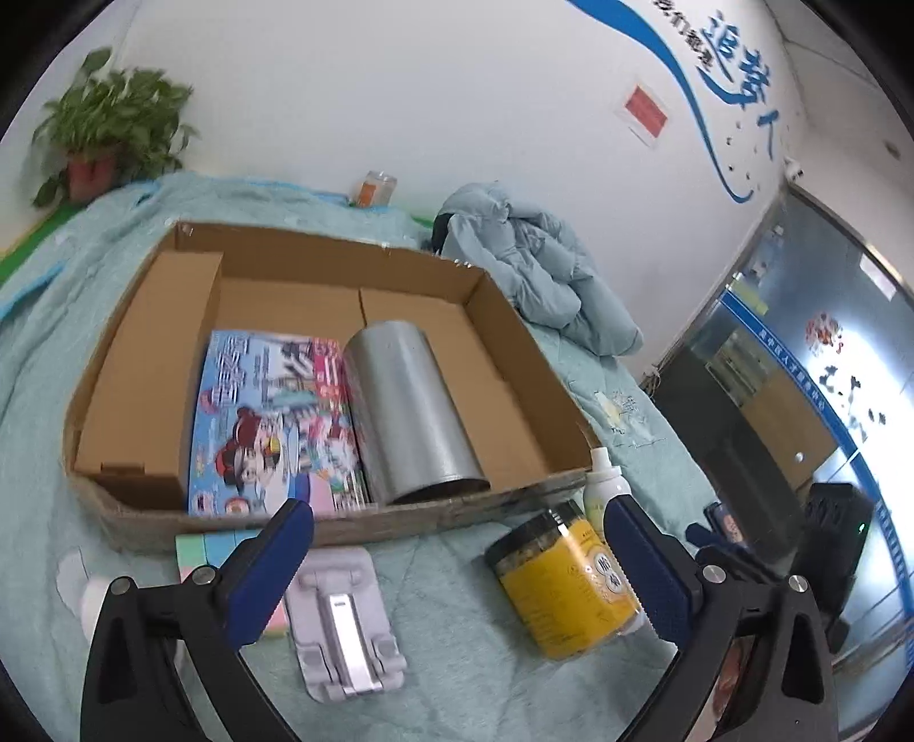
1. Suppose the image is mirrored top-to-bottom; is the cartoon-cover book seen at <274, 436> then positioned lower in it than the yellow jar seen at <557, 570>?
yes
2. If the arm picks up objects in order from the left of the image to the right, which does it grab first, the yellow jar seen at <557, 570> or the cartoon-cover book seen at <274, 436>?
the cartoon-cover book
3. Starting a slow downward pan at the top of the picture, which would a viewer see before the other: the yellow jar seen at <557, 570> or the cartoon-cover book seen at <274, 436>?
the cartoon-cover book
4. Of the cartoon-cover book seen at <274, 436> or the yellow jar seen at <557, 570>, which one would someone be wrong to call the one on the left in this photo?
the yellow jar
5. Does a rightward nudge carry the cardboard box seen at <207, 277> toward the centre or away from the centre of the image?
toward the centre
